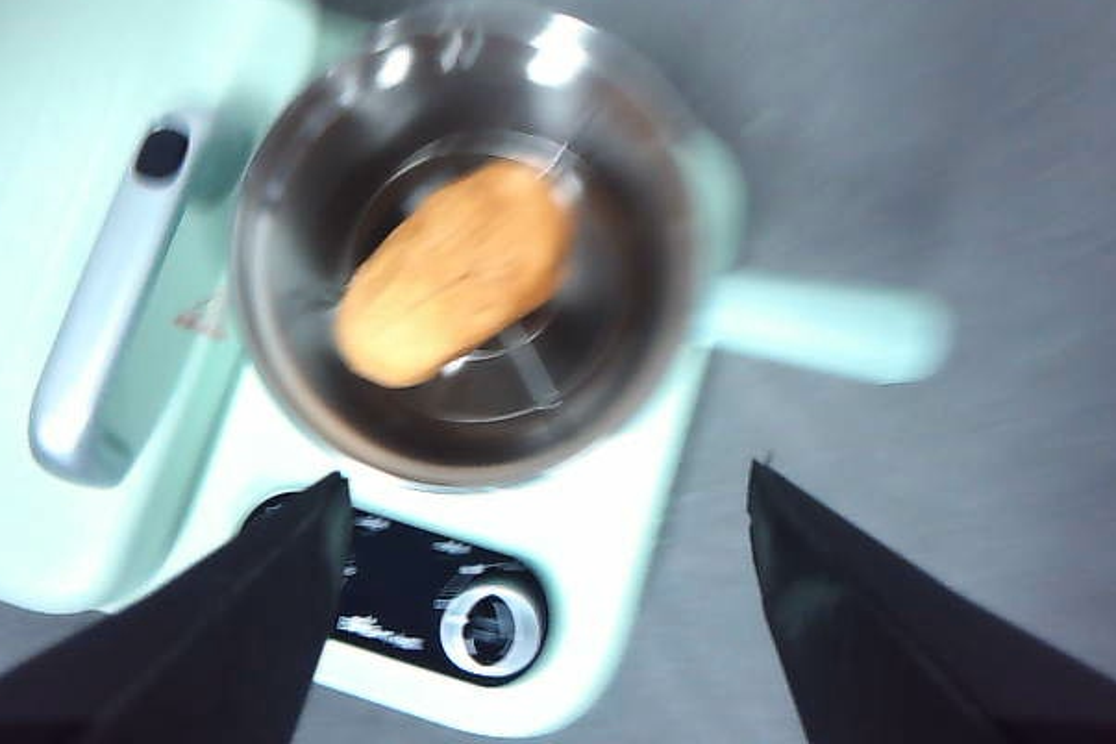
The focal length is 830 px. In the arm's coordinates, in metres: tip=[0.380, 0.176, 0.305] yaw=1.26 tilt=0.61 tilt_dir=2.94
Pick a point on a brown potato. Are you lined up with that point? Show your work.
Brown potato: at (472, 261)
Where the gripper would land if lowered vertically: (586, 495)
Gap right in the image ≈ -0.035 m
Gap up in the image ≈ 0.072 m
Image right, in the arm's axes = (cos(yaw), sin(yaw)) = (cos(1.26), sin(1.26)) = (0.306, 0.952)
Image up, in the arm's axes = (-sin(yaw), cos(yaw)) = (-0.952, 0.306)
Move = gap right × image right + gap up × image up = -0.035 × (0.306, 0.952) + 0.072 × (-0.952, 0.306) = (-0.079, -0.011) m
New position = tip + move = (0.380, 0.176) + (-0.079, -0.011) = (0.301, 0.165) m
Distance to move = √((-0.079)² + (-0.011)²) = 0.080 m
Lined up (within 0.02 m)? 0.080 ≥ 0.02, so no
